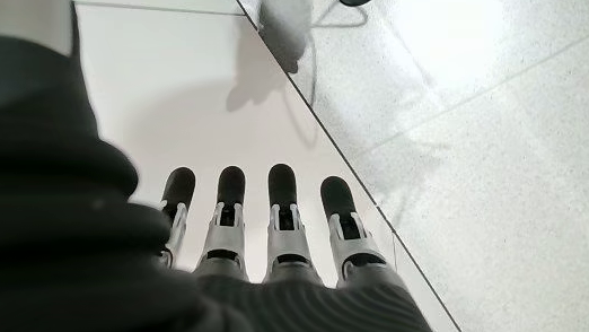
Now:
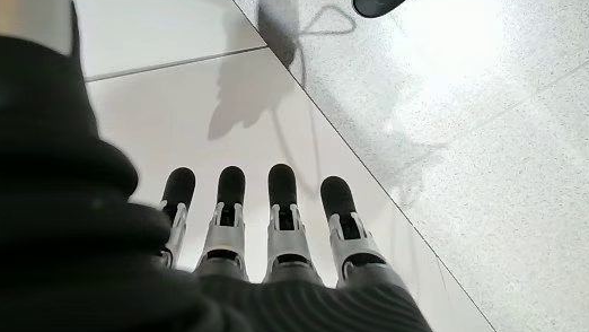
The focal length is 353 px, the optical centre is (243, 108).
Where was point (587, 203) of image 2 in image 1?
[546, 193]
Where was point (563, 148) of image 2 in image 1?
[527, 137]
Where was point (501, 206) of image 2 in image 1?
[462, 190]
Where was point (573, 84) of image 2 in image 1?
[542, 73]
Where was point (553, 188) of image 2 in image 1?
[514, 175]
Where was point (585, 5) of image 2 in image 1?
out of view
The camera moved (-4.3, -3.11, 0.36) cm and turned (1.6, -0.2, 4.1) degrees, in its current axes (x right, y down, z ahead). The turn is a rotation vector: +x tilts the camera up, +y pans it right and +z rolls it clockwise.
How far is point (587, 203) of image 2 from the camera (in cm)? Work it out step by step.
Same point in image 1: (546, 193)
Lens distortion: too large to triangulate
Depth ≈ 55.2 cm
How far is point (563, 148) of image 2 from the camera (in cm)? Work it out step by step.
Same point in image 1: (527, 137)
Lens distortion: too large to triangulate
Depth ≈ 54.4 cm
